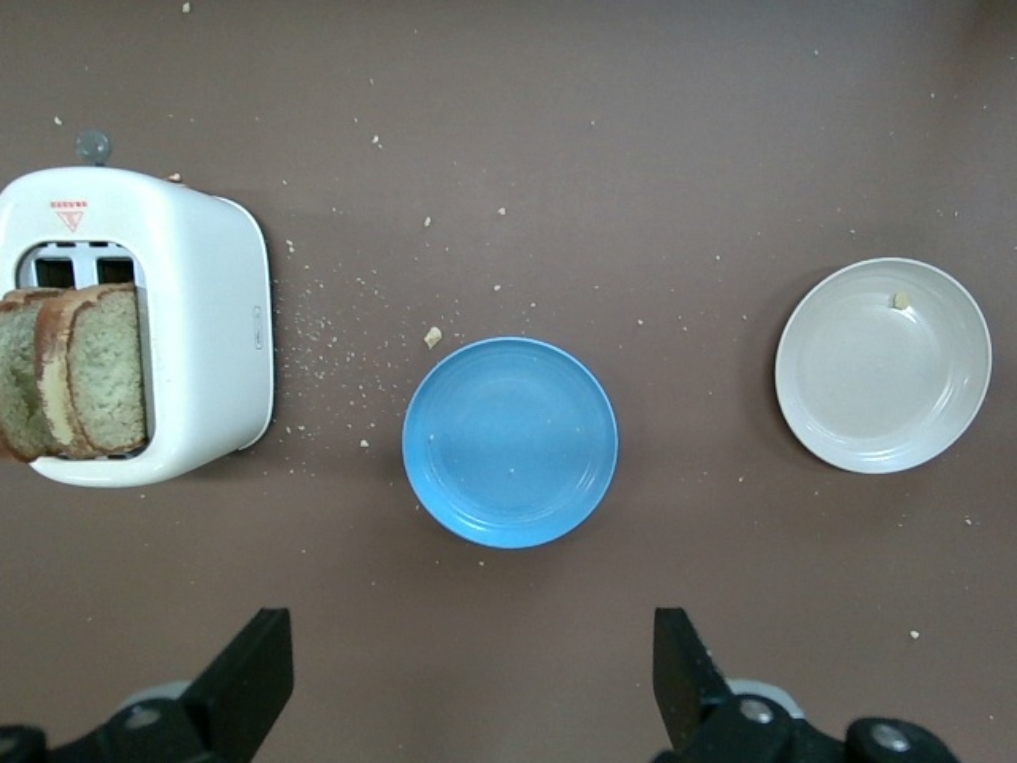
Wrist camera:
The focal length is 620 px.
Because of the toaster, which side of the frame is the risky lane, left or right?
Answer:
left
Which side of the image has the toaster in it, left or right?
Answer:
left
